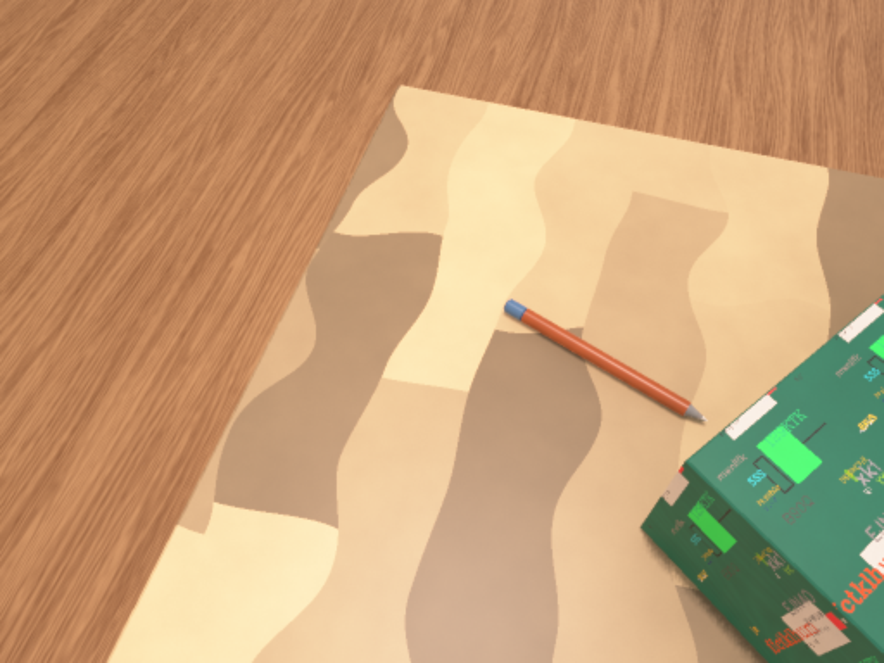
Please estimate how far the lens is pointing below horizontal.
56°
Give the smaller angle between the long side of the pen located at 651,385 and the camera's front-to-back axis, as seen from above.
54°
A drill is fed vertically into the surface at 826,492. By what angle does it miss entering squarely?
0°
